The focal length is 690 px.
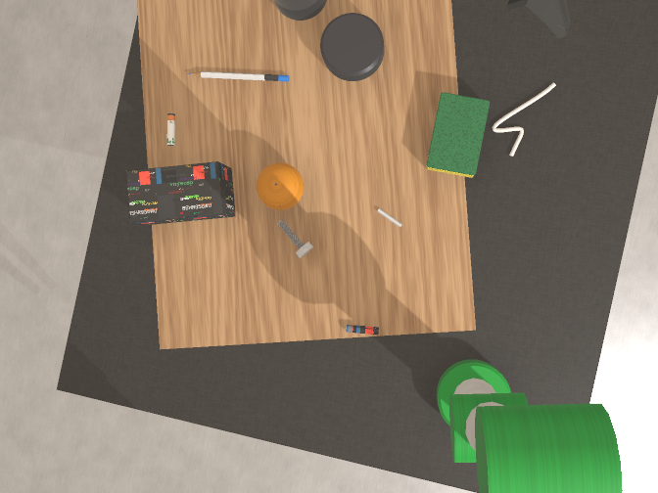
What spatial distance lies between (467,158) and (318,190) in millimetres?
206

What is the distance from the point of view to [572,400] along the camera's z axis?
0.910 m

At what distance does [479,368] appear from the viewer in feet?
2.918

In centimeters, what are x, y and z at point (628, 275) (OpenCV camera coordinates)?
(70.5, 6.8, 160.7)

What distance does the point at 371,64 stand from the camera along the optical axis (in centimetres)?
90.8

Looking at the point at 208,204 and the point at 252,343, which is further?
the point at 252,343

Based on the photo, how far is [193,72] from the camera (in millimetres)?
964

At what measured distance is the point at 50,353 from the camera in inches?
69.08

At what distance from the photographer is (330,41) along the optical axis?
0.914m

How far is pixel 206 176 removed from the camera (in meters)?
0.892

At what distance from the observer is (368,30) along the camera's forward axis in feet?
2.983

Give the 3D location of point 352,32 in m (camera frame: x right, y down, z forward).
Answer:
(0.031, -0.284, 0.912)

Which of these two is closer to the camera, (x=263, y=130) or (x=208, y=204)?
(x=208, y=204)

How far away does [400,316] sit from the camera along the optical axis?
3.067ft

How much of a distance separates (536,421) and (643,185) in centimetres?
134.9

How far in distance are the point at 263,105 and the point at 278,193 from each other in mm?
144

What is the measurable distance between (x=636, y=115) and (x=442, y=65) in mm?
267

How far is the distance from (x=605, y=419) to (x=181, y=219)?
0.641m

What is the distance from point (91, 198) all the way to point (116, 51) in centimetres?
37.5

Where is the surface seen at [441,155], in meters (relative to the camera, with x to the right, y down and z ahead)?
(0.147, -0.120, 0.901)
